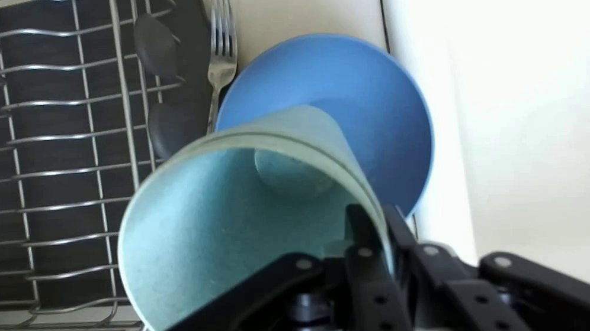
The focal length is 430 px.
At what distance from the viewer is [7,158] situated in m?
0.424

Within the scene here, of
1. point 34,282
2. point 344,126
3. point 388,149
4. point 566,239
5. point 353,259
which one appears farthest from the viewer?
point 566,239

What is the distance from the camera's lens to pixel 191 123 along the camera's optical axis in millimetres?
403

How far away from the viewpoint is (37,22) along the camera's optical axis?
0.406 metres

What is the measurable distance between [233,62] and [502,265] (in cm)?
32.0

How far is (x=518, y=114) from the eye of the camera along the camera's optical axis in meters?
0.519

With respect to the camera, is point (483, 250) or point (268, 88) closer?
point (268, 88)

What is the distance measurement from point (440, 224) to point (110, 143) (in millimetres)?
299

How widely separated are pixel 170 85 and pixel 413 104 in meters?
0.205

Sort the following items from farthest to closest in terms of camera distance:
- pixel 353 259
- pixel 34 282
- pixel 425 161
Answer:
pixel 34 282, pixel 425 161, pixel 353 259

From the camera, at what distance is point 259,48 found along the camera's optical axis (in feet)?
1.332

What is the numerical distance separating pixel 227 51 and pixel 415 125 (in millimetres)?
179

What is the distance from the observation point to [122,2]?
1.267 feet

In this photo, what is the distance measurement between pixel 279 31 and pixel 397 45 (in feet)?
0.351

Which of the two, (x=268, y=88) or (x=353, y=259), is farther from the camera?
(x=268, y=88)

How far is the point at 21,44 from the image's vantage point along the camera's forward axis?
0.411 m

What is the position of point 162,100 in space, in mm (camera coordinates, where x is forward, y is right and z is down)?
(406, -123, -60)

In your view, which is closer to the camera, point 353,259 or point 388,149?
point 353,259

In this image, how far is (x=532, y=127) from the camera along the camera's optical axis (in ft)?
1.696

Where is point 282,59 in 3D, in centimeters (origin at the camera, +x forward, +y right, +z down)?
(34.6, -1.0, -8.3)

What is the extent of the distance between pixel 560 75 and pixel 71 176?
21.19 inches

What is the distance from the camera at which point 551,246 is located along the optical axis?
1.693 ft

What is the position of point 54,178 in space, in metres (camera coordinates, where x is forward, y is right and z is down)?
(0.412, -0.229, 0.013)
